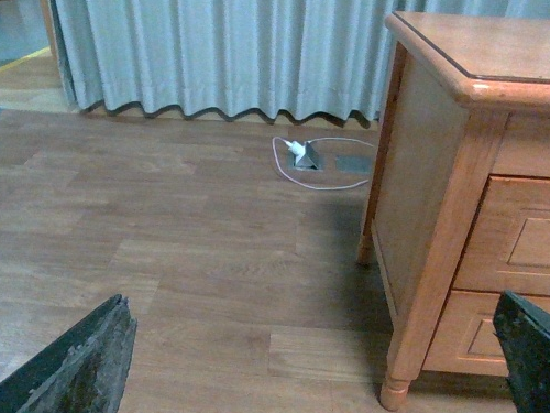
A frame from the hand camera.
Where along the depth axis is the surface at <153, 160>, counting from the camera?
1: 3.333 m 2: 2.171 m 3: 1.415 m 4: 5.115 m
3
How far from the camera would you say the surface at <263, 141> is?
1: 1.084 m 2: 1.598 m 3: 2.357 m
2
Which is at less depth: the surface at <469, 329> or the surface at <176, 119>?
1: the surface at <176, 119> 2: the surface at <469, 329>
2
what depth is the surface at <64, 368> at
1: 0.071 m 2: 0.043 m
1
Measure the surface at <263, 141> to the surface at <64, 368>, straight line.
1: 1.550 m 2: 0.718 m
1
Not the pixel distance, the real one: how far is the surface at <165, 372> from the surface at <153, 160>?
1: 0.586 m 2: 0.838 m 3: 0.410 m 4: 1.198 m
2
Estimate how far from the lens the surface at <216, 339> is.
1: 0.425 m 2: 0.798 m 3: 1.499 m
2
